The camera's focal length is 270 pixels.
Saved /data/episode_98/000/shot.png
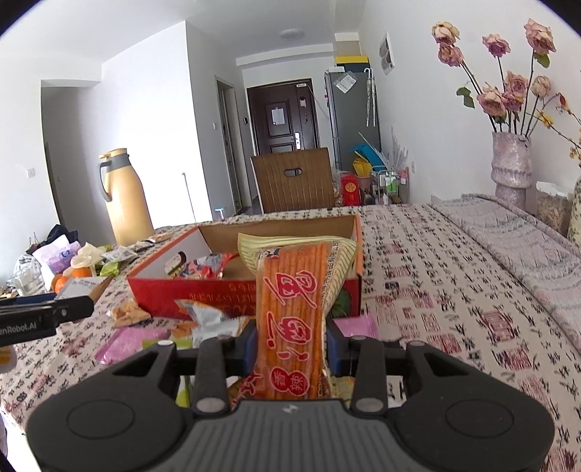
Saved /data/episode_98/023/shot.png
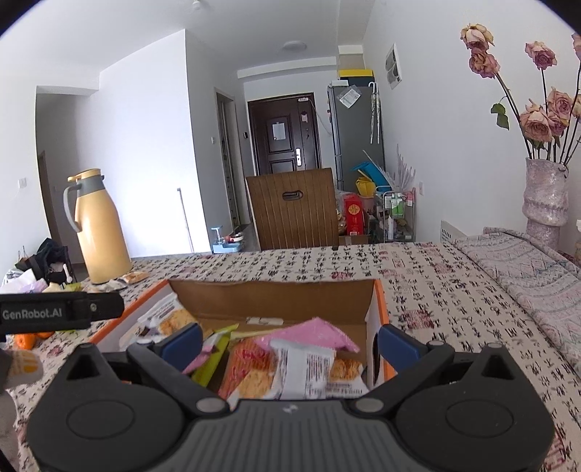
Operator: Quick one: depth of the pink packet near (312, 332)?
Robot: 28.2 cm
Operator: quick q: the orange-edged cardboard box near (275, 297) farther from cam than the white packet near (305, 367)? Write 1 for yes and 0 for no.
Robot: 1
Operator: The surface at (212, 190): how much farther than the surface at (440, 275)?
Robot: 250.4 cm
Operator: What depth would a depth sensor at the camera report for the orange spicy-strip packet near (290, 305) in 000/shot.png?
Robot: 13.4 cm
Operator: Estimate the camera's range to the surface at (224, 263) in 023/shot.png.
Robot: 64.4 cm
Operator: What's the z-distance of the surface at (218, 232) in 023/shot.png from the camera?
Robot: 295.2 cm
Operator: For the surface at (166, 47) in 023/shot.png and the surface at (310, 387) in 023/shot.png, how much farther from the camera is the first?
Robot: 181.5 cm
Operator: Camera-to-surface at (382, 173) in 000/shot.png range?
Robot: 192.9 cm
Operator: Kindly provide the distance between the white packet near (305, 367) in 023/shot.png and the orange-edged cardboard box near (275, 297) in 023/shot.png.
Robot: 16.0 cm
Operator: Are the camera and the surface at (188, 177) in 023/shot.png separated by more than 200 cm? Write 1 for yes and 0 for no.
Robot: 1
